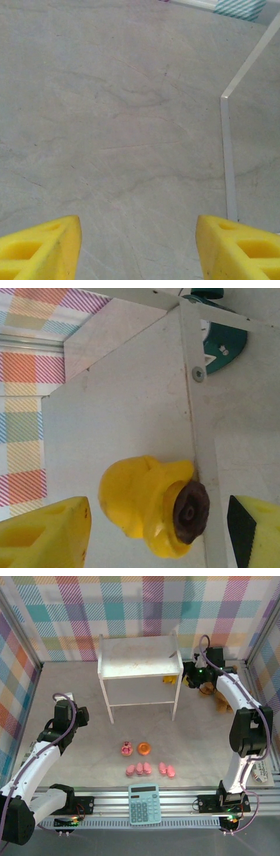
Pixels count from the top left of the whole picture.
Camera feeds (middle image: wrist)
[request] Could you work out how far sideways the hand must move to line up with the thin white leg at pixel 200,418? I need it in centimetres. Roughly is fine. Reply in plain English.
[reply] Approximately 2 centimeters right.
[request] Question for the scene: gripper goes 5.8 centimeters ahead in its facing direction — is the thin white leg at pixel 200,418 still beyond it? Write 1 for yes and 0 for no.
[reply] 0
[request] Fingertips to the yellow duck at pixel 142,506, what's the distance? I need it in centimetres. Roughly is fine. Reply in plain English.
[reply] It measures 2 centimeters.
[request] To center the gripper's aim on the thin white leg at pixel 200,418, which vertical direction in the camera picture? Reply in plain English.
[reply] In the picture, up.
